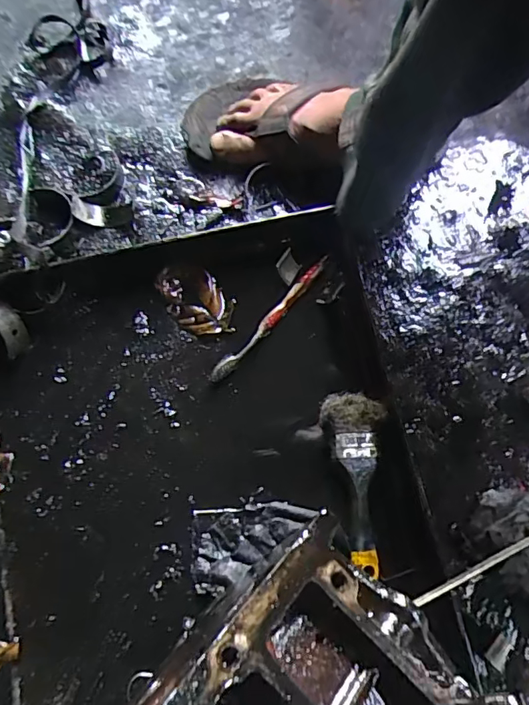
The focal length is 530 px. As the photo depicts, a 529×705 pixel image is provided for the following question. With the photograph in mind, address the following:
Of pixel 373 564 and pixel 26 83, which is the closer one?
pixel 373 564

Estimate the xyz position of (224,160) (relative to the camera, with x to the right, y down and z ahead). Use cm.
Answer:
(-4.2, -20.5, 56.2)

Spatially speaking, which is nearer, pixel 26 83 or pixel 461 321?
pixel 461 321

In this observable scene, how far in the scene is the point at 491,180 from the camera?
57.1 cm

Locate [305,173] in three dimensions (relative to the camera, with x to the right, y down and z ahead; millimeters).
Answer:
(43, -187, 551)

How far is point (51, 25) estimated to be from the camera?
622 millimetres

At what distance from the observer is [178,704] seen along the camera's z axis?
8.05 inches

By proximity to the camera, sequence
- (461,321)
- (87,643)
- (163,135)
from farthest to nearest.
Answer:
(163,135), (461,321), (87,643)

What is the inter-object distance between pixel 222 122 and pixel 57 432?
0.364 metres

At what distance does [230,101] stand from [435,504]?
0.468 m

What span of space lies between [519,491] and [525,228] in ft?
0.888

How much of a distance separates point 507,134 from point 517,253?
5.73 inches

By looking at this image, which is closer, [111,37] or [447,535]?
[447,535]

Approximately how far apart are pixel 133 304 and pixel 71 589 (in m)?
0.261

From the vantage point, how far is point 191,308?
517mm

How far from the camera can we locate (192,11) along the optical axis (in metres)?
0.638

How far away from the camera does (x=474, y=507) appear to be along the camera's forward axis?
0.471 m

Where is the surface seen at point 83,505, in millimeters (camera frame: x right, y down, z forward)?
(-159, 135, 465)

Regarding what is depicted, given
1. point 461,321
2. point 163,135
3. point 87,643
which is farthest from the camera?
point 163,135

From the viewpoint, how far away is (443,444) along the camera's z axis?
0.490 metres

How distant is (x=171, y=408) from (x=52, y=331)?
0.460 feet

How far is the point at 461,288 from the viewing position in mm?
534

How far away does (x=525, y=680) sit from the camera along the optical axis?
1.425ft
